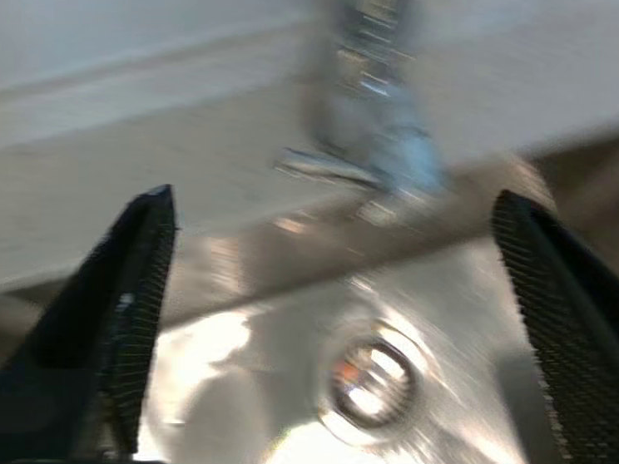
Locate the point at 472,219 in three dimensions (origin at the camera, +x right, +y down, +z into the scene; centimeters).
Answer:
(14.2, -1.1, 48.2)

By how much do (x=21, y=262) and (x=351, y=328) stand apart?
0.312 meters

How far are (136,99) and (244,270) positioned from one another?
0.150 meters

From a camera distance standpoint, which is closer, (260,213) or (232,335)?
(260,213)

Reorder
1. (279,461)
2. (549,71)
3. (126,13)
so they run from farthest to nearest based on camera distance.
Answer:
(279,461)
(549,71)
(126,13)

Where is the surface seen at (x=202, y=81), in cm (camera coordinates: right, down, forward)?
(-6.9, -9.7, 34.5)

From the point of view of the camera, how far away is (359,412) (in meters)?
0.517

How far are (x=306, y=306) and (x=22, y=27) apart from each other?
34.7 centimetres

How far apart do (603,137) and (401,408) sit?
29.7 cm

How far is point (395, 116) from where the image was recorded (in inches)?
10.71

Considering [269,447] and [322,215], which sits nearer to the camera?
[322,215]

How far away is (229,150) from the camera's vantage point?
34.7 centimetres

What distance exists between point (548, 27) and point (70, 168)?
34.4cm

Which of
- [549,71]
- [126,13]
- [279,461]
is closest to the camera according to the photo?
[126,13]

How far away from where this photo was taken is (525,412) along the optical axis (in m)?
0.520

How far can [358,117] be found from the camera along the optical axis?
0.273 meters

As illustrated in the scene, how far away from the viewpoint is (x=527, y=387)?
52.7 cm

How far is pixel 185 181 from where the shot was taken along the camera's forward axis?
1.111ft

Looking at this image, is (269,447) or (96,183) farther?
(269,447)

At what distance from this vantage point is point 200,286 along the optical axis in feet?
1.394

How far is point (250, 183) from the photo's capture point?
1.122 ft

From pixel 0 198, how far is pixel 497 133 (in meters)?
0.319

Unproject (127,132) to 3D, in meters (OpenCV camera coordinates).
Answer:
(-0.118, -0.064, 0.345)
